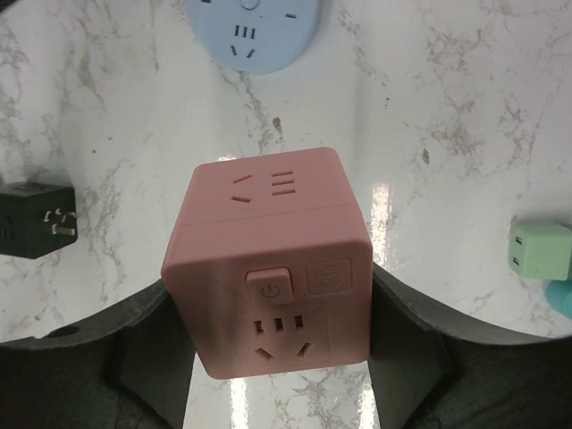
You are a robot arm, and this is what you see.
I want to know how far the surface at (310, 88) is from the surface at (420, 90). Round it. Say it as you would aloud. Four inches.
For this image, is the surface at (391, 169) less than 20 inches away from the camera? Yep.
Given the surface at (68, 393) and the surface at (240, 106), return the one closer to the camera. The surface at (68, 393).
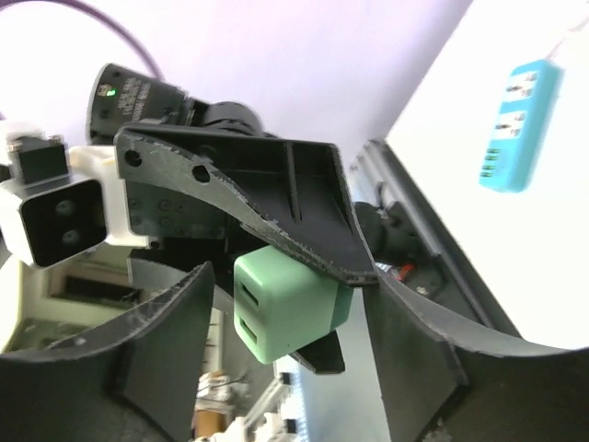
I want to know how far the surface at (382, 317) is from the surface at (176, 81). Round it. Say it as you would aloud. Twenty-seven inches.
For this image, is the surface at (382, 317) less than 3 inches away from the camera? Nope.
Given the surface at (534, 178) and the surface at (144, 126), return the one closer to the camera. The surface at (144, 126).
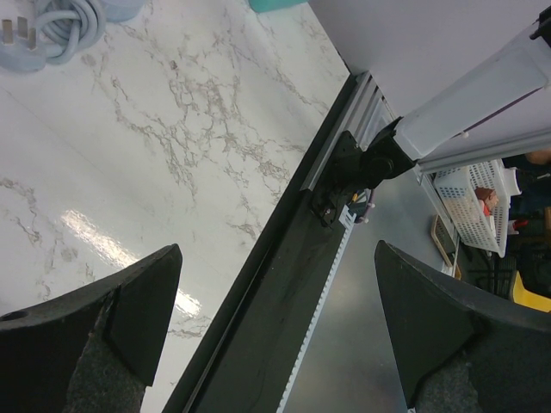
I want to know how far the surface at (267, 182) is from the surface at (59, 161). Round it. Say it as you would aloud. Ten inches.
For this image, is the surface at (267, 279) less than 40 inches away from the camera? Yep.
Given the surface at (355, 347) and the surface at (174, 150), return the one closer to the camera. The surface at (174, 150).
